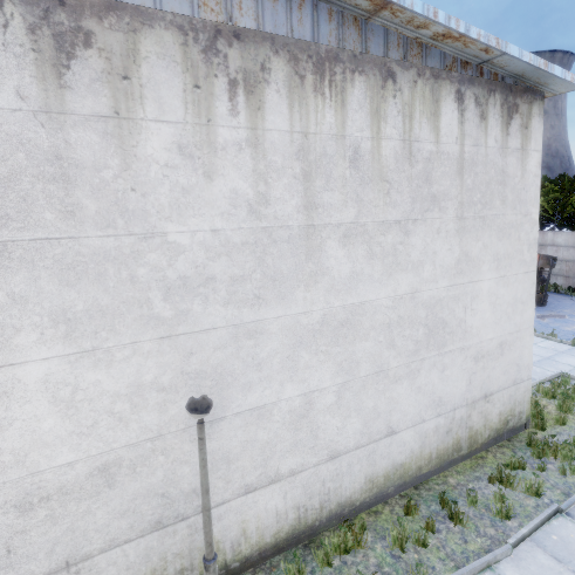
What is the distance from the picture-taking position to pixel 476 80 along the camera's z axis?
6.89m

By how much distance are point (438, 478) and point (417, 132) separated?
6.87 m

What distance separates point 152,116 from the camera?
4488mm

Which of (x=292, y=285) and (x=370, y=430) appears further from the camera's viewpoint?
(x=370, y=430)

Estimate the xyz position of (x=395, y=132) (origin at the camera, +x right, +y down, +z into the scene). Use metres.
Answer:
(1.86, -2.67, 6.21)

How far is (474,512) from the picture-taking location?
7.10m

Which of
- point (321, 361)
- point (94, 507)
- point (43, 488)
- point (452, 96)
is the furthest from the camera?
point (452, 96)

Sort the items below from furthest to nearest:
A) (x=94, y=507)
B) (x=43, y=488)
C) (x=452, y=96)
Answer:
(x=452, y=96) > (x=94, y=507) > (x=43, y=488)

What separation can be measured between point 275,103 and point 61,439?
512cm

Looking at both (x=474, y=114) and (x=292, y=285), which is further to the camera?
(x=474, y=114)

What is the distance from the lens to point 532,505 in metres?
7.18

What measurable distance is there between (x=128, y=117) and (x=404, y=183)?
178 inches

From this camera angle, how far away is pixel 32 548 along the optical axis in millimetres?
4755

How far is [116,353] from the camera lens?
15.7 feet

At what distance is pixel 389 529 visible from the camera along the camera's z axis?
684 centimetres

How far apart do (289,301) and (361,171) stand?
7.99ft

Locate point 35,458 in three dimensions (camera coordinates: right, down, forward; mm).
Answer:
(-2916, 1957, 4595)

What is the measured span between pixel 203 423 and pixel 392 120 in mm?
5474

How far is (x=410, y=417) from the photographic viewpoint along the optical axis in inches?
293

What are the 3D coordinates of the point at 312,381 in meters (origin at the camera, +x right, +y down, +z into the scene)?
(0.41, 1.49, 6.23)

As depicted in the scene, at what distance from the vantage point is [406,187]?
6.52 metres

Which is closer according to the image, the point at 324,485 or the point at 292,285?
the point at 292,285

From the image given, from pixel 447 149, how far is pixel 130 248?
230 inches
